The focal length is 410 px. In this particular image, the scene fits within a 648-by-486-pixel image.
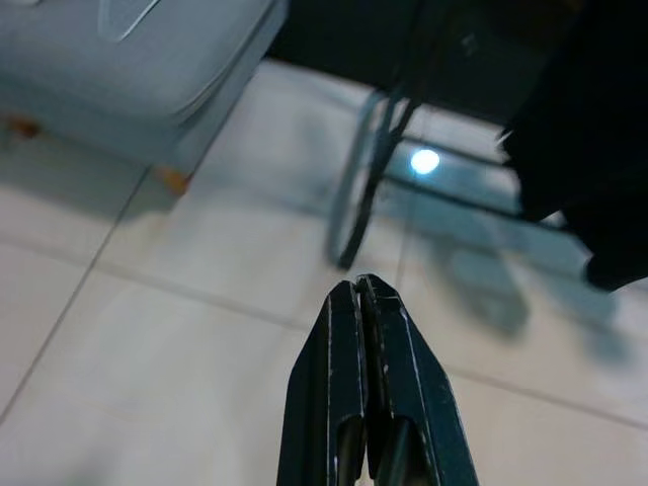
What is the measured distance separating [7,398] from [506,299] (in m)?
0.916

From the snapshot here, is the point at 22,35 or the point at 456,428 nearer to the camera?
the point at 456,428

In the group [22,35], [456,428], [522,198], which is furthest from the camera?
[522,198]

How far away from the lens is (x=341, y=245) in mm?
868

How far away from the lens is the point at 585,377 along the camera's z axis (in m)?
0.810

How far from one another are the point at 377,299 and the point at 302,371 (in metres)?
0.023

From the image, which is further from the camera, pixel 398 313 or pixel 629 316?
pixel 629 316

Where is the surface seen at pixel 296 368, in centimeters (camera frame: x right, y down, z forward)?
(-0.6, 2.4, 7.9)

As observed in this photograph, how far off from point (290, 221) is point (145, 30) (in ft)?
1.448

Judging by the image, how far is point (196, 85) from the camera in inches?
21.82

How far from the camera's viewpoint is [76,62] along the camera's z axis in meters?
0.513

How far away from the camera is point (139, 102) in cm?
53.2

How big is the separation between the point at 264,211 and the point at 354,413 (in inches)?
32.73

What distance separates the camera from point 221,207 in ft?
2.862

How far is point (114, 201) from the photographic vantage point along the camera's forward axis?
2.773ft

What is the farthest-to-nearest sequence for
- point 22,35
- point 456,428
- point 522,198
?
point 522,198 > point 22,35 > point 456,428

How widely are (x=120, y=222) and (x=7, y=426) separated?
387 mm

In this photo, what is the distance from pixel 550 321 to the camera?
2.798 feet

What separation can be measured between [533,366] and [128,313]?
2.556ft

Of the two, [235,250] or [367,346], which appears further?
[235,250]

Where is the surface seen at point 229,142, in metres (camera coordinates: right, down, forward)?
(-0.230, -0.231, 0.955)

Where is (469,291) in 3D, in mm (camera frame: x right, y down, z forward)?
(292, 102, 858)

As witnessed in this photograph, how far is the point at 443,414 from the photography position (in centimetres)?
6.7
